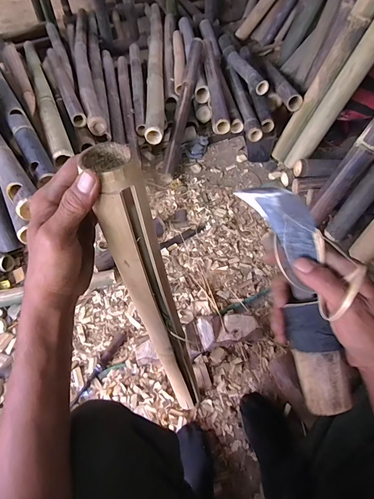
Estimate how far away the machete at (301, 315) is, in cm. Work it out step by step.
Endpoints: (270, 187), (345, 412)
True size ≈ 24.1 cm
Size in the image = √((345 − 270)² + (412 − 187)²) = 237 px
Focal length ≈ 320 px
Depth = focal length × true size / size in the image = 320 × 24.1 / 237 = 32.5 cm
